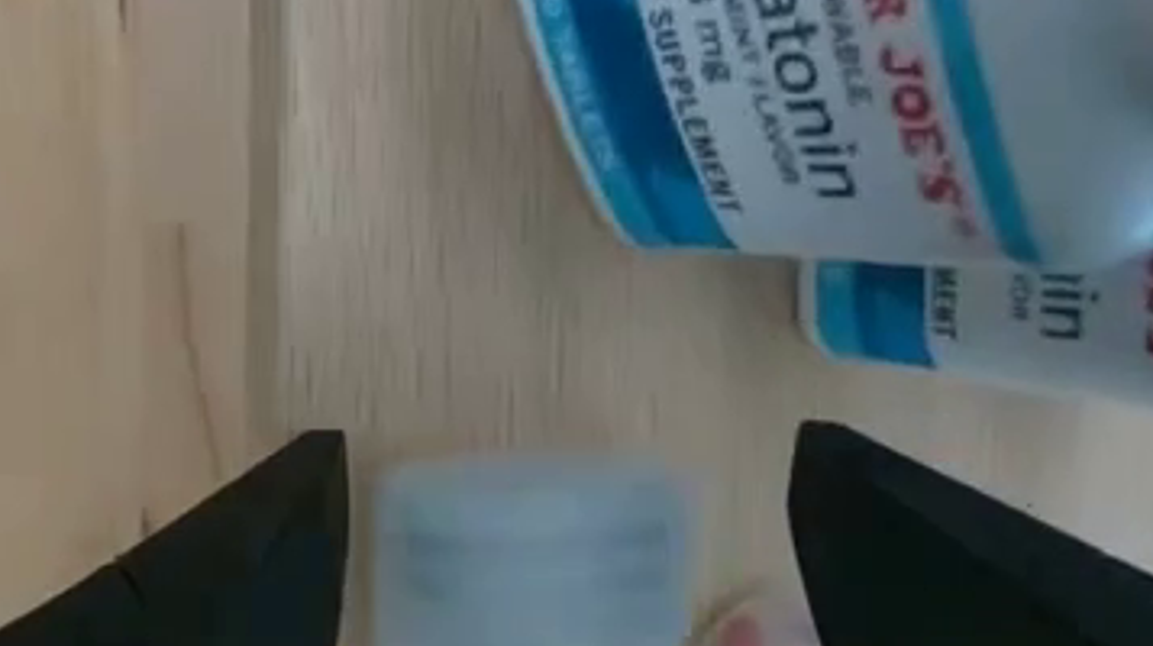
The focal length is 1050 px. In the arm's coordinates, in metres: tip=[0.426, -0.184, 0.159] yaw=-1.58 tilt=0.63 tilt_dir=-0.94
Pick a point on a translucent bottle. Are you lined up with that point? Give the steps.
Translucent bottle: at (524, 612)
Where the gripper would land if lowered straight down: (500, 454)
Gap right in the picture ≈ 0.002 m
Gap up in the picture ≈ -0.018 m
Picture right, in the arm's axes = (cos(yaw), sin(yaw)) = (cos(-1.58), sin(-1.58)) = (-0.009, -1.000)
Picture up, in the arm's axes = (-sin(yaw), cos(yaw)) = (1.000, -0.009)
Move = gap right × picture right + gap up × picture up = 0.002 × (-0.009, -1.000) + (-0.018) × (1.000, -0.009) = (-0.018, -0.002) m
Target = tip + move = (0.426, -0.184) + (-0.018, -0.002) = (0.408, -0.186) m
Length of the move = √((-0.018)² + (-0.002)²) = 0.018 m
Lined up (within 0.02 m)? 0.018 < 0.02, so yes
